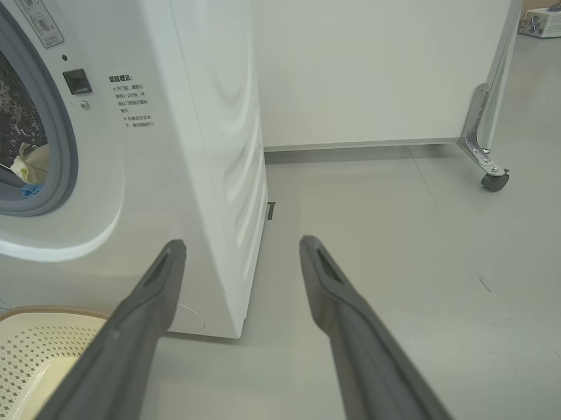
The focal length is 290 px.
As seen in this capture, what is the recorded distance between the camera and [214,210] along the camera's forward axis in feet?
1.17

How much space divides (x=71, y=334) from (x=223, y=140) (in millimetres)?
427

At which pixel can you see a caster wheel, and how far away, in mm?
[493, 180], 811 mm

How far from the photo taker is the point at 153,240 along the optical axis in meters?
0.35

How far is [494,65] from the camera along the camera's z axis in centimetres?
80.7

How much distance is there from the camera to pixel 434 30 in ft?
2.45

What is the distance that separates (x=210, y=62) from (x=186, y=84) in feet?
0.26

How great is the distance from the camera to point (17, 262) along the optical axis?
422mm

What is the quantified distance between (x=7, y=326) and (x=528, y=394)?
0.84m

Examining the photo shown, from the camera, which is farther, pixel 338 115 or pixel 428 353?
pixel 338 115

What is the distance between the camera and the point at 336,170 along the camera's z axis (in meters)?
0.94

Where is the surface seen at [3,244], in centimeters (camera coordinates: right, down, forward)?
(-45.3, 5.7, 41.5)

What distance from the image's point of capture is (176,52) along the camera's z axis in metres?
0.24

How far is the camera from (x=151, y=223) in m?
0.33

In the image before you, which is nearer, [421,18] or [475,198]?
[421,18]

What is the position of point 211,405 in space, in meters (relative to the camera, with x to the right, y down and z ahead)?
(-0.109, 0.310, 0.444)

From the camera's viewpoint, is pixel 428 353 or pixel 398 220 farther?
pixel 398 220

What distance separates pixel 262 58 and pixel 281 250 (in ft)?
1.66
